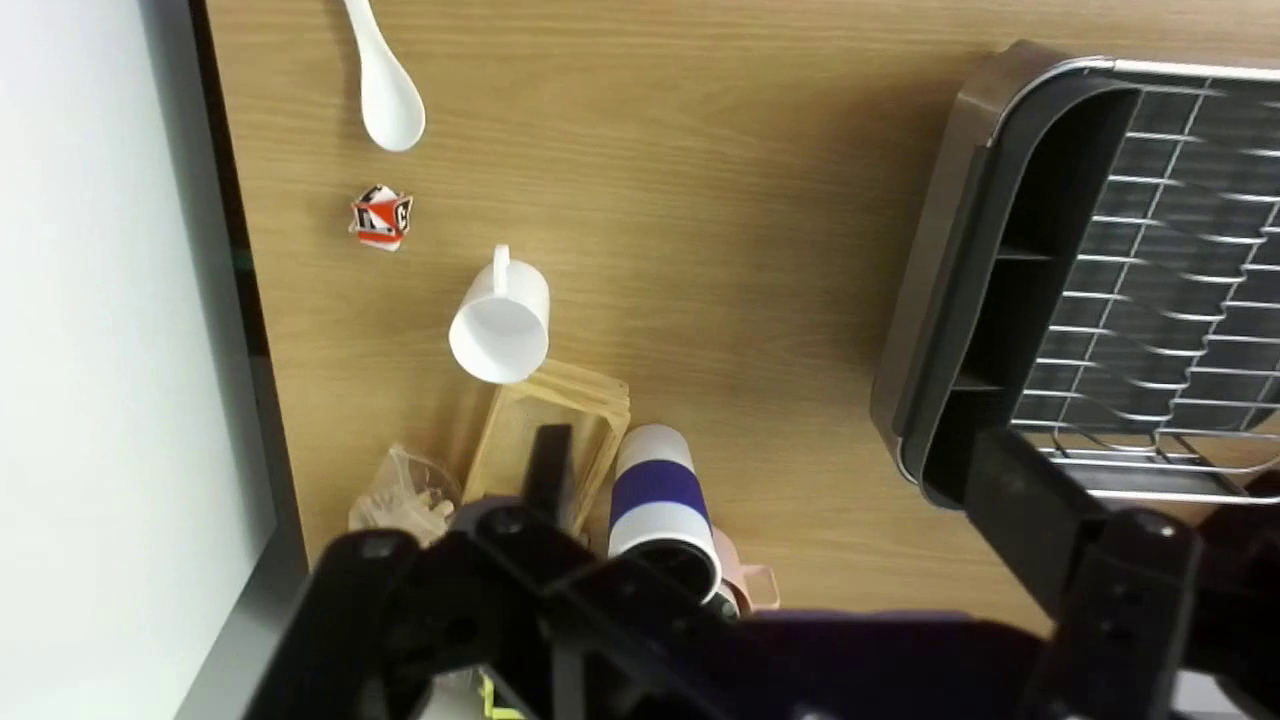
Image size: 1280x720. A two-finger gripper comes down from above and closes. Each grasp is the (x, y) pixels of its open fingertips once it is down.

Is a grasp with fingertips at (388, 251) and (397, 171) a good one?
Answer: Yes

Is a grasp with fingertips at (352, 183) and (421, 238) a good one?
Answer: Yes

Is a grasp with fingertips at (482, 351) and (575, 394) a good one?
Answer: No

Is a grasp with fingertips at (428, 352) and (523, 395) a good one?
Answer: No

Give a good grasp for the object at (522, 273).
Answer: [[448, 296], [563, 329]]

